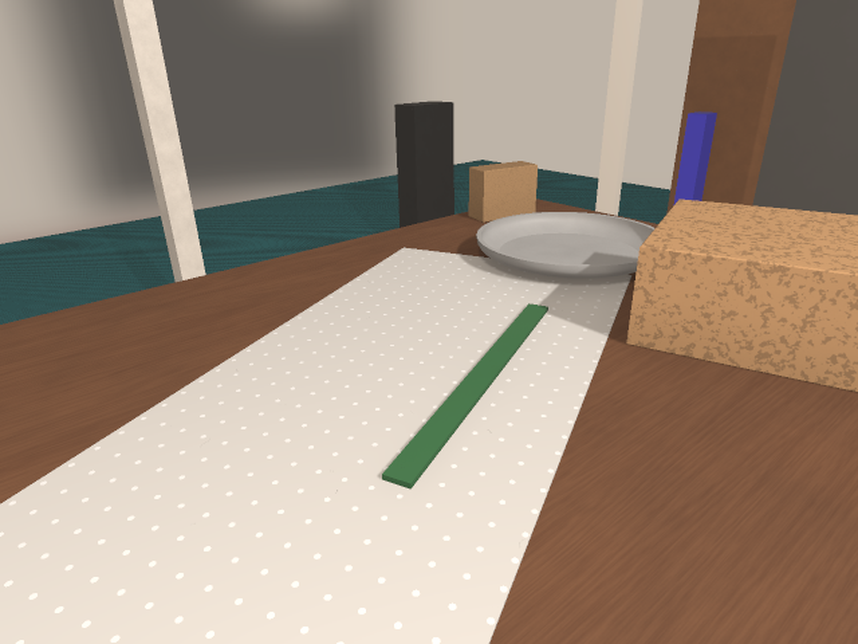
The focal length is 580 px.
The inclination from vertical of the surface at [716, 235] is 90 deg.
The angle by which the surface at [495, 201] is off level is 90 deg.
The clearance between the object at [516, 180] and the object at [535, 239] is 5.8 centimeters.
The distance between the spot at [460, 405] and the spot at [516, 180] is 40.5 centimeters.
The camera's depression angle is 25 deg.
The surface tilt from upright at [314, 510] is 90 deg.
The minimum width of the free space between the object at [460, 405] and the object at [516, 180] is 24.0 centimeters.
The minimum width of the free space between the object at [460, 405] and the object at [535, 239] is 4.5 centimeters.
